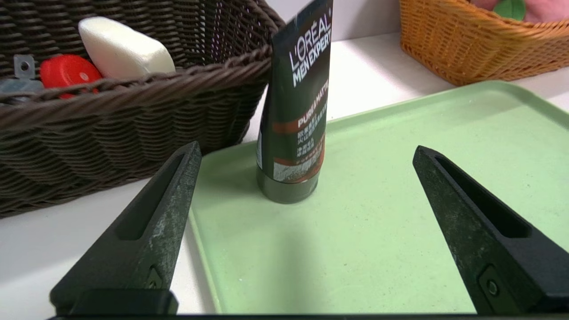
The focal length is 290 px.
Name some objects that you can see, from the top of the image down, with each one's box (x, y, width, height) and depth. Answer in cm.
dark brown wicker basket: [0, 0, 284, 218], 15.1 cm
black facial cleanser tube: [257, 0, 76, 203], 16.4 cm
light brown wicker basket: [400, 0, 169, 85], 30.7 cm
red plastic object: [40, 54, 62, 45], 22.4 cm
gray plastic object: [0, 55, 44, 49], 24.7 cm
green tray: [190, 82, 379, 231], 19.8 cm

